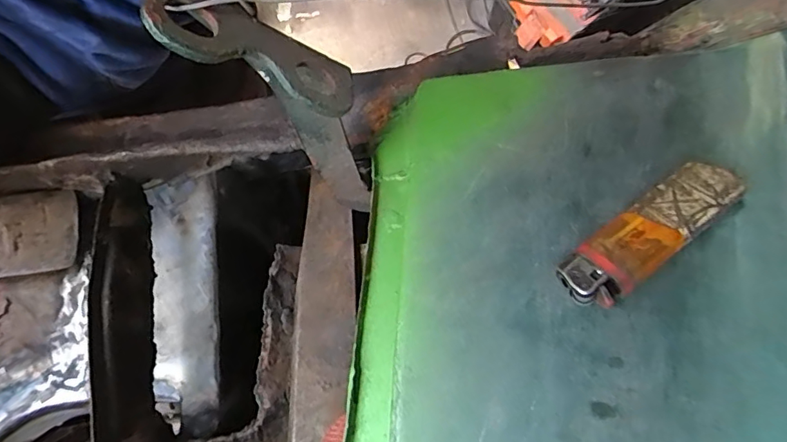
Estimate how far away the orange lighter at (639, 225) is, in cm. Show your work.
Edges: (570, 296), (730, 169)
Physical size ≈ 8.0 cm
Size in the image = √((730 - 570)² + (296 - 169)²) = 204 px
Focal length ≈ 500 px
Distance = focal length × physical size / size in the image = 500 × 8.0 / 204 = 19.6 cm
